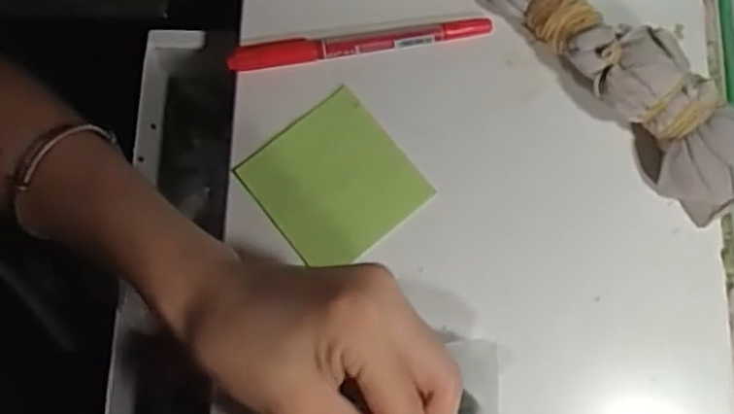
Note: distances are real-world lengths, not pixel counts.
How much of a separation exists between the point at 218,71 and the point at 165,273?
0.23 m

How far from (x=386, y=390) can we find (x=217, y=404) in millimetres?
133

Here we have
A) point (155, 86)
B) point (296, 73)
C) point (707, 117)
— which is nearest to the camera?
point (707, 117)

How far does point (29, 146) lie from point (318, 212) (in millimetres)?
138

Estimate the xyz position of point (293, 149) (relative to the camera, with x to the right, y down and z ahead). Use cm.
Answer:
(-3.8, -3.0, 37.6)

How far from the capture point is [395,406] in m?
0.25

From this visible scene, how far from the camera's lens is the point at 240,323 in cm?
25.5

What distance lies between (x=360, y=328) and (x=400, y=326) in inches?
0.80

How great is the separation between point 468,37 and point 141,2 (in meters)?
0.23

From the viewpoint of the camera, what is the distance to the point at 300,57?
388 millimetres

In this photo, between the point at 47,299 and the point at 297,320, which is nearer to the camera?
the point at 297,320

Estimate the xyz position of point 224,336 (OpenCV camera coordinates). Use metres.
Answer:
(-0.051, 0.046, 0.256)

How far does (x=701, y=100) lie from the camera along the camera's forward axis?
0.34m

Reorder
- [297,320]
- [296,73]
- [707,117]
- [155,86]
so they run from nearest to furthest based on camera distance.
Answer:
1. [297,320]
2. [707,117]
3. [296,73]
4. [155,86]

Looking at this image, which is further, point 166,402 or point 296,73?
point 166,402

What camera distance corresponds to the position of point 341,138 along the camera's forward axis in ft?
1.24

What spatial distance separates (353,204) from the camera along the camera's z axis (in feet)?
1.22

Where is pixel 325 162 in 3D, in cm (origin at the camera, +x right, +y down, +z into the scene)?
(-2.2, -2.3, 37.5)

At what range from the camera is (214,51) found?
18.35 inches

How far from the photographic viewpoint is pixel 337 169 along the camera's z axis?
0.38m

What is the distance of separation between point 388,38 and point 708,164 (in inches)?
6.76

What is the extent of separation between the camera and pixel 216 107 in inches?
18.84

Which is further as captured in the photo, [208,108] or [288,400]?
[208,108]
